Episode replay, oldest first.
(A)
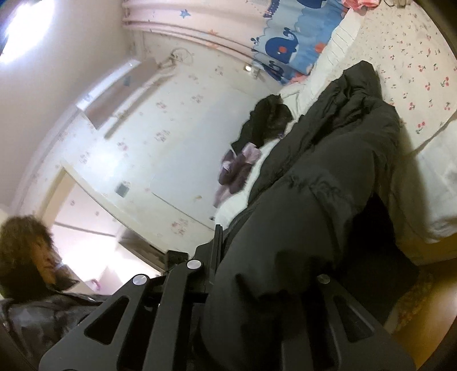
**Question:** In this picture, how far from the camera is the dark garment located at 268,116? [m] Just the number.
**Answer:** 1.14

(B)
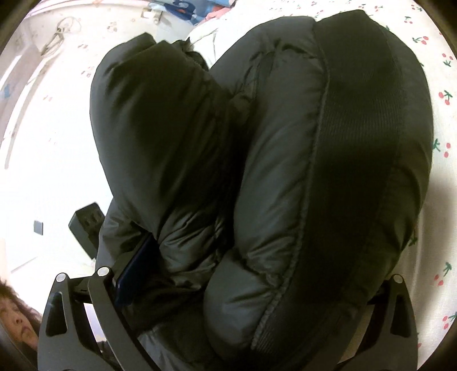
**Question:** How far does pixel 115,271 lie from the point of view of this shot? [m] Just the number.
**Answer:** 0.07

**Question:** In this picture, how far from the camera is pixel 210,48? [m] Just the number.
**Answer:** 0.62

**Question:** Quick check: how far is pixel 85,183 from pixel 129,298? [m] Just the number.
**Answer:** 1.03

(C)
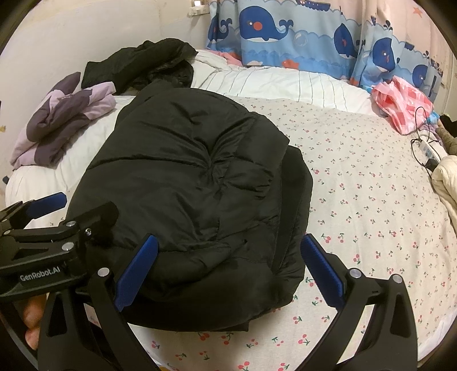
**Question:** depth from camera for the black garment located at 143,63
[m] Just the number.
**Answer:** 0.55

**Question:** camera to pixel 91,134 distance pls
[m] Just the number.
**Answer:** 0.40

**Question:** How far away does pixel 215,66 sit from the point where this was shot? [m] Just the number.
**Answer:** 0.79

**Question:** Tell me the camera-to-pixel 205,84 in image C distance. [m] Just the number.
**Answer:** 0.74

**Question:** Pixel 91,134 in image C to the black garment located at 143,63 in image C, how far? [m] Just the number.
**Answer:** 0.40

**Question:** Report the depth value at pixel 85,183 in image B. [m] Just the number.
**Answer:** 0.76

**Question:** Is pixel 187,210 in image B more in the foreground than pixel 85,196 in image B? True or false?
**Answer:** true

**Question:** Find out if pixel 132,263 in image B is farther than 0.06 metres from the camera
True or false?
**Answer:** true

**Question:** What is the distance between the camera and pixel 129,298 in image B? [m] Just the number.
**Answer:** 0.07

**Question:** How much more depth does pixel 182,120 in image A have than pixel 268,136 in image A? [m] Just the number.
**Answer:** 0.29

